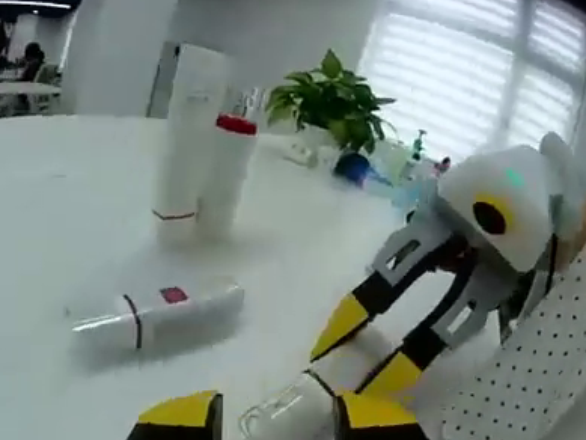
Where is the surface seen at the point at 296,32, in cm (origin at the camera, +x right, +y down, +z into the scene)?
(5.1, -165.1, 245.4)

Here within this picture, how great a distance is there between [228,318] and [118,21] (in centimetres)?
280.3

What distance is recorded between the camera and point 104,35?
1936 millimetres

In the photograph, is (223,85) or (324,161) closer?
(223,85)

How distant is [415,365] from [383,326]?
122 mm

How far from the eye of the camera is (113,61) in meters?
2.124

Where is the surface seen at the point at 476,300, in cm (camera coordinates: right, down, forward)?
(11.9, 4.9, 17.5)

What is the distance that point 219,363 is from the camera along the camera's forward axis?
0.182 m

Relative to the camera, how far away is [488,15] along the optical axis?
1.708 metres

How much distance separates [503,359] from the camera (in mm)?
160

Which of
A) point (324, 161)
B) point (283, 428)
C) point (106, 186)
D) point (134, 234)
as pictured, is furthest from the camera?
point (324, 161)

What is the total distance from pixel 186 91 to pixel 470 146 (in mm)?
2244

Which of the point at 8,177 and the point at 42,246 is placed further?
the point at 8,177

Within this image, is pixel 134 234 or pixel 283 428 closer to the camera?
pixel 283 428

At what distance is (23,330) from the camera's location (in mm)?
136

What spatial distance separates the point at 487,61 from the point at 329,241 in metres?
2.291

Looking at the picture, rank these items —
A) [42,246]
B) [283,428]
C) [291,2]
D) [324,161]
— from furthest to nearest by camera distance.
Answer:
[291,2] > [324,161] > [42,246] > [283,428]

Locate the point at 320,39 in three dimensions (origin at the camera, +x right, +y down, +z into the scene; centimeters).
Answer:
(24.6, -151.6, 236.9)

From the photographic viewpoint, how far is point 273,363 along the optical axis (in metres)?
0.198

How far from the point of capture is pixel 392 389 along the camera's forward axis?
0.165m

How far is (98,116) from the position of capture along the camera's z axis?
849 millimetres

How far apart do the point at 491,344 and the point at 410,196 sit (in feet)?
1.880

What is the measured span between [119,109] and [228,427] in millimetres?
2927
